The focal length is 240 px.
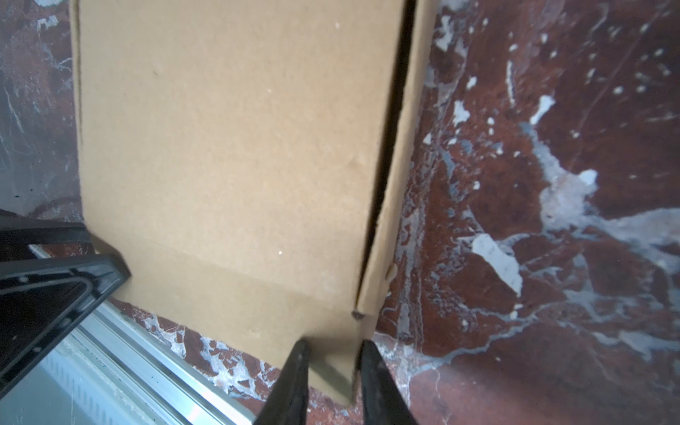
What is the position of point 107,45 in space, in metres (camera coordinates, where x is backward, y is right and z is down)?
(-0.103, -0.097, -0.068)

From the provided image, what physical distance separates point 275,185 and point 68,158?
26.4cm

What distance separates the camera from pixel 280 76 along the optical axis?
0.262 ft

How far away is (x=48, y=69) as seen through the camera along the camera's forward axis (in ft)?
0.72

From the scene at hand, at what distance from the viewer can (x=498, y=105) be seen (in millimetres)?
98

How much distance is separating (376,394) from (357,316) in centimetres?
2.2

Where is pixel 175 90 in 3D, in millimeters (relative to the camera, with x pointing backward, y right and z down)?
(-95, -62, -45)

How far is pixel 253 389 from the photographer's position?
164 mm

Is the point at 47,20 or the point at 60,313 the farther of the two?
the point at 47,20

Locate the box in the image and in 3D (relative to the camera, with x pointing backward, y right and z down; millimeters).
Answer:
(221, 147), at (-91, -42, -24)

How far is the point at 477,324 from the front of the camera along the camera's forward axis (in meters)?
0.11

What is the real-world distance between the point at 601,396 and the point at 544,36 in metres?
0.13

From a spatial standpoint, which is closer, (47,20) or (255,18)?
(255,18)

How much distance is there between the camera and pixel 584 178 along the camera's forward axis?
9.0cm

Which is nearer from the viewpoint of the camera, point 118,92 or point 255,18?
point 255,18

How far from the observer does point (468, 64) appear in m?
0.10

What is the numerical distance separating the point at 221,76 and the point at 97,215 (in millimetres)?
100

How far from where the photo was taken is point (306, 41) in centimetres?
7.5
